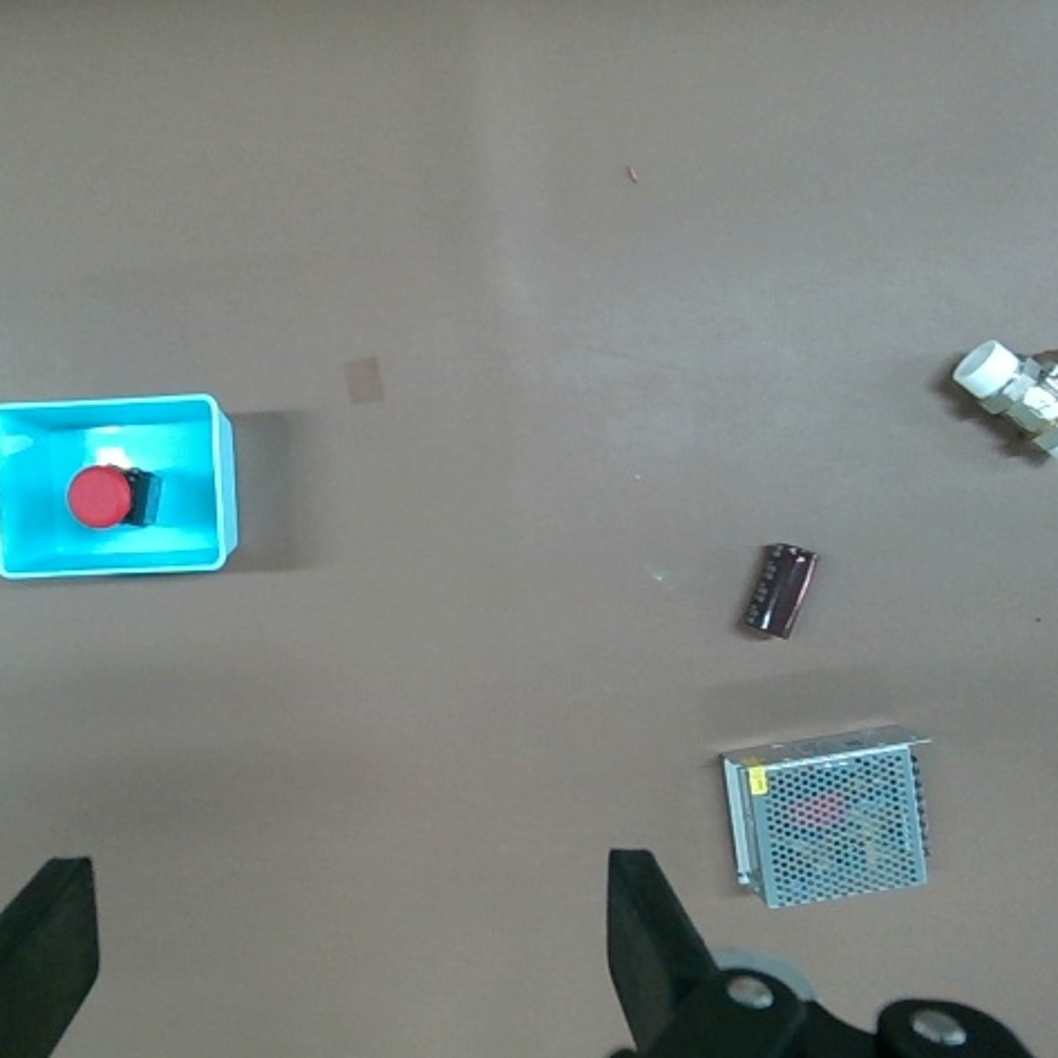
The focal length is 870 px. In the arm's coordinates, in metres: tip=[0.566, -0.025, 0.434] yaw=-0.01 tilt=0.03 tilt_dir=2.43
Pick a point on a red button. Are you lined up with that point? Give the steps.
Red button: at (99, 493)
Where the gripper would land: (415, 593)
Error right in the picture ≈ -0.188 m
Error up in the picture ≈ 0.075 m
Picture right, in the arm's axes = (cos(yaw), sin(yaw)) = (cos(-0.01), sin(-0.01)) = (1.000, -0.010)
Picture up, in the arm's axes = (-sin(yaw), cos(yaw)) = (0.010, 1.000)
Move = error right × picture right + error up × picture up = -0.188 × (1.000, -0.010) + 0.075 × (0.010, 1.000) = (-0.187, 0.077) m
Goal = tip + move = (0.566, -0.025) + (-0.187, 0.077) = (0.379, 0.052) m
Distance to move = √((-0.187)² + 0.077²) = 0.202 m
Lined up (within 0.02 m)? 0.202 ≥ 0.02, so no
